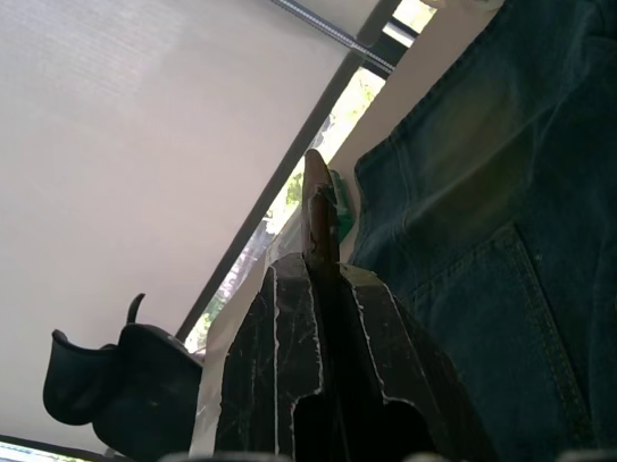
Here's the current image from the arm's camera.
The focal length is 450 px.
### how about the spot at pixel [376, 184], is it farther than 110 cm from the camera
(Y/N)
N

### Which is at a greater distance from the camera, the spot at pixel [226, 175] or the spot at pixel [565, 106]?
The spot at pixel [226, 175]

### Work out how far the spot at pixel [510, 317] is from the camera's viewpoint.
Approx. 26.3 cm

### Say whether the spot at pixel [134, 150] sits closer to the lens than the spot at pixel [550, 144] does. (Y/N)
N

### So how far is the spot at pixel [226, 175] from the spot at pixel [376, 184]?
Approx. 44.1 cm

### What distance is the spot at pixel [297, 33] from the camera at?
Approx. 69.1 cm

